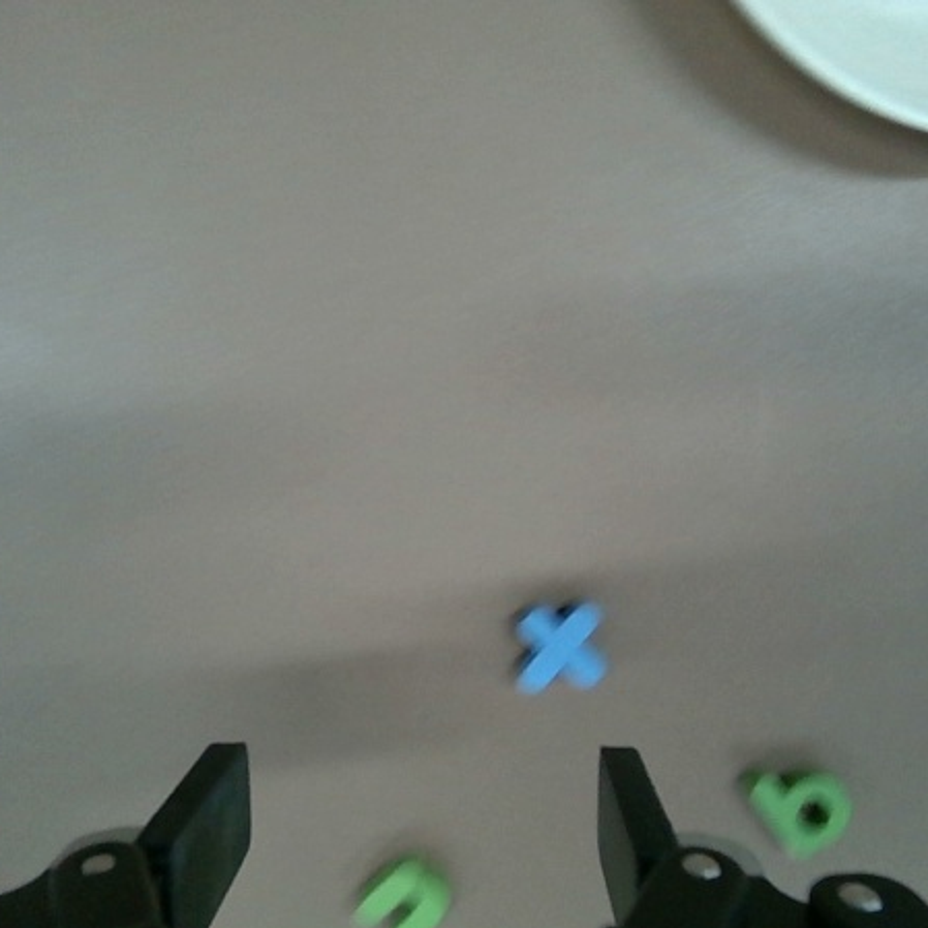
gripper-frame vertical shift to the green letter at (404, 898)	0.069 meters down
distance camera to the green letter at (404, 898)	0.251 meters
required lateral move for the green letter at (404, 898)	left
